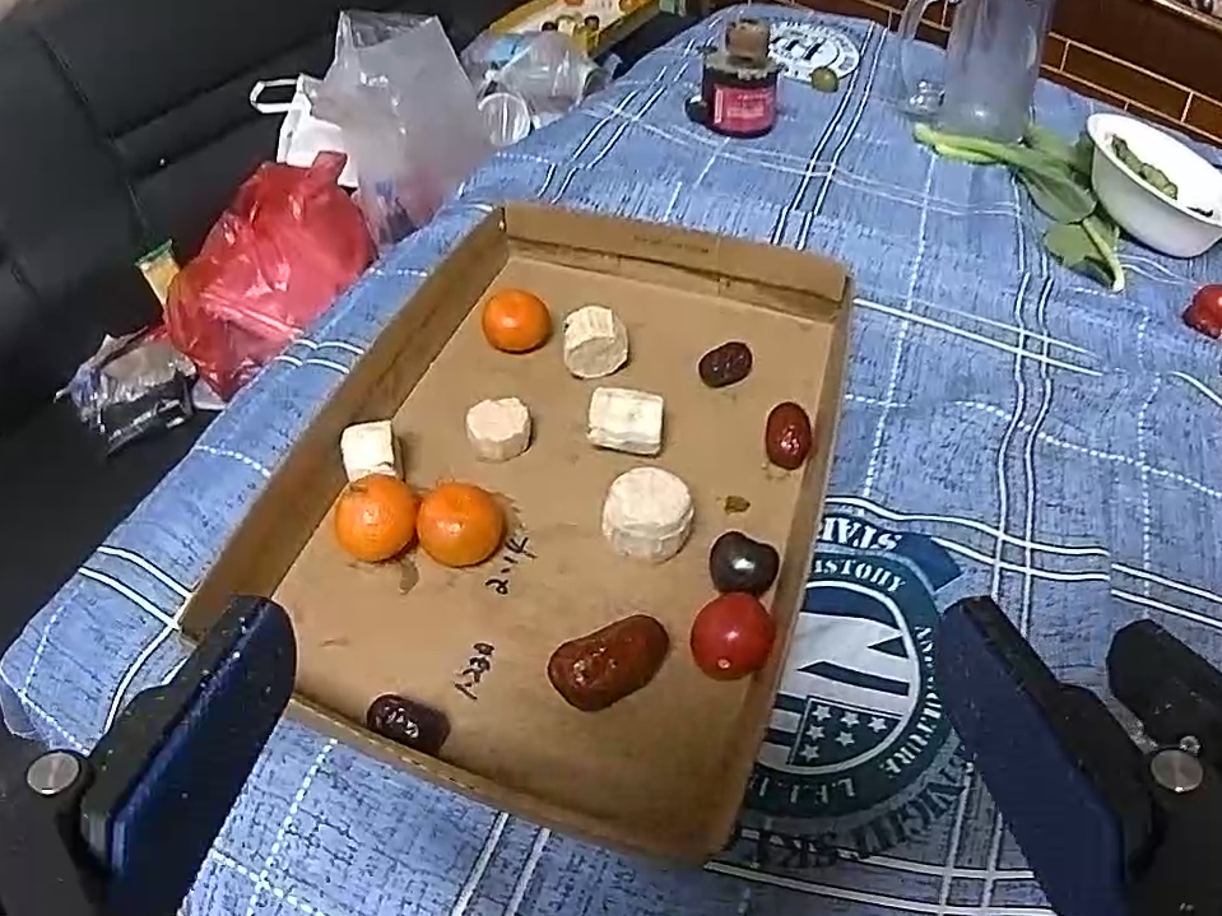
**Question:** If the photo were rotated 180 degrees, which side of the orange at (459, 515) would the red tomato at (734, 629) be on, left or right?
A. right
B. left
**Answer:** B.

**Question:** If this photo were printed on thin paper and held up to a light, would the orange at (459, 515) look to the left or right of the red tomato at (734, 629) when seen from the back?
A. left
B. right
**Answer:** B.

